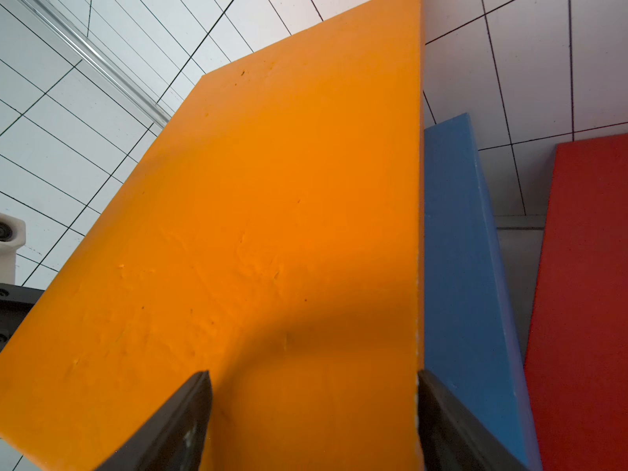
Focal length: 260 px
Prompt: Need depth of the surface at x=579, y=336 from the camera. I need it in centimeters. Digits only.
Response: 22.9

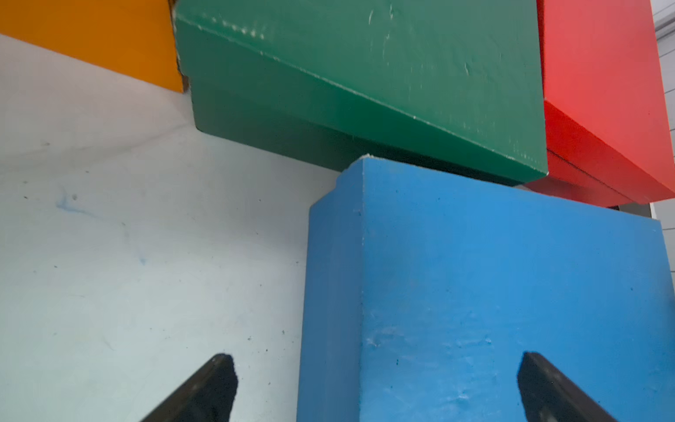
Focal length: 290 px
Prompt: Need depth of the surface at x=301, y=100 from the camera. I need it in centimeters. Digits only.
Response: 16.7

